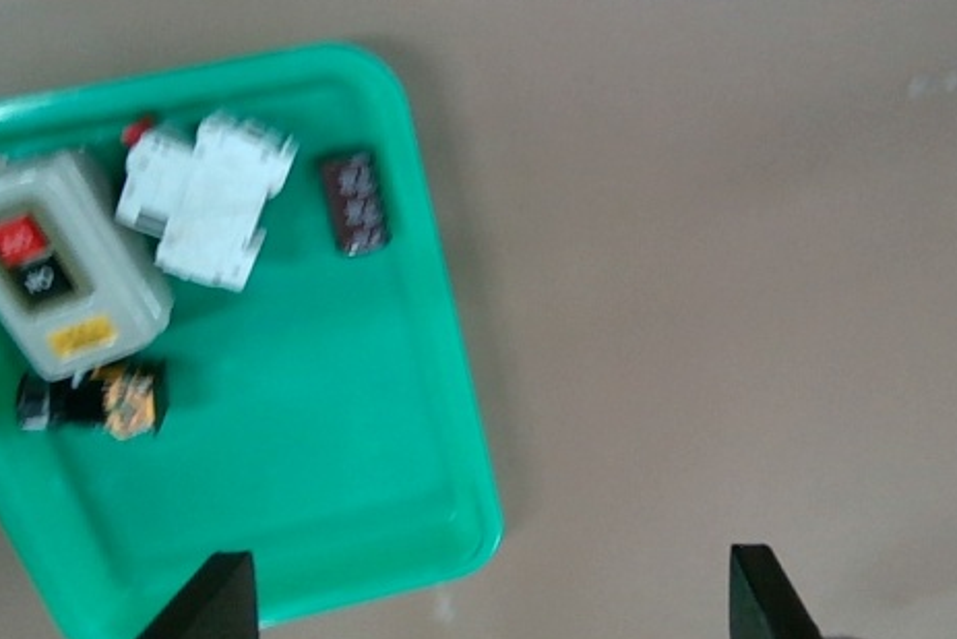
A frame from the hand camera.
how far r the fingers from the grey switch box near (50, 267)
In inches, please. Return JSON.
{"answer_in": 12.0}
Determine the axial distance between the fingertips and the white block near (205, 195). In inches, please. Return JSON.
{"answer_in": 8.9}
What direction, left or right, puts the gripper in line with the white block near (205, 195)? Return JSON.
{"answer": "left"}
